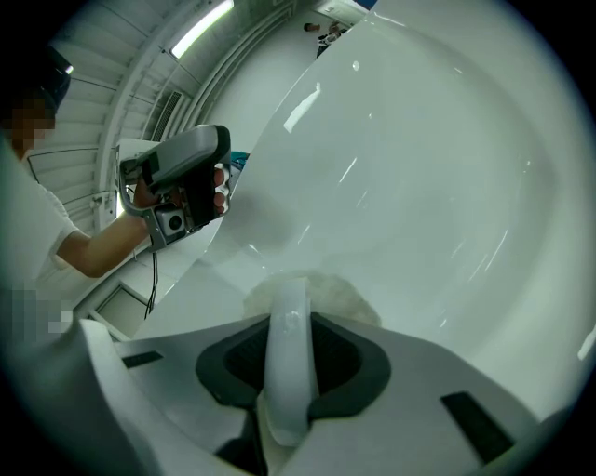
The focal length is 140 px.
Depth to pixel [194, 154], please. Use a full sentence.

Pixel [194, 154] has a depth from the camera of 8.5 cm.

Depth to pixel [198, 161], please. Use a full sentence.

Pixel [198, 161] has a depth from the camera of 9.5 cm.

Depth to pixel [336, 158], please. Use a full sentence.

Pixel [336, 158] has a depth from the camera of 13.9 cm.

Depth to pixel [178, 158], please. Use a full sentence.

Pixel [178, 158] has a depth from the camera of 8.3 cm.

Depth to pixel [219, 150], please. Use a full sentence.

Pixel [219, 150] has a depth from the camera of 9.7 cm.

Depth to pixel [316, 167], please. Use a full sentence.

Pixel [316, 167] has a depth from the camera of 14.5 cm.

